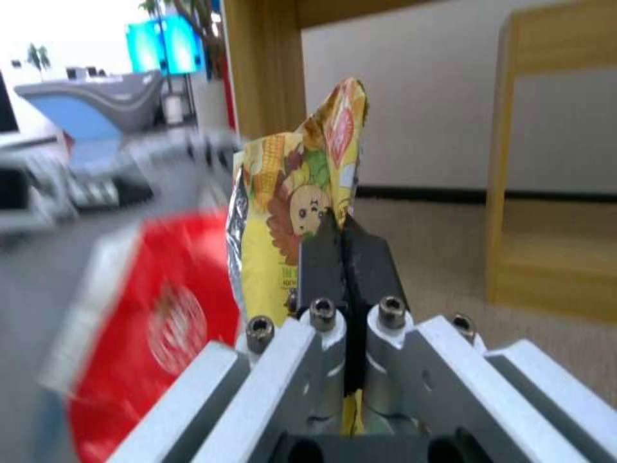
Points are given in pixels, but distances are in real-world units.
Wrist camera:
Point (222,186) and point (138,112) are 5.14 m apart.
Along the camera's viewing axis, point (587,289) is 0.64 m out.
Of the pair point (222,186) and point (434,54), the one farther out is point (434,54).
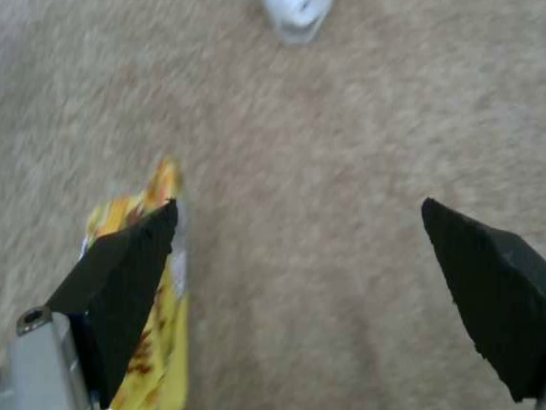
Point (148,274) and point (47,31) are 0.27 m apart.
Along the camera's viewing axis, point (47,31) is 0.27 m out.
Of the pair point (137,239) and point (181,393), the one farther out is point (181,393).
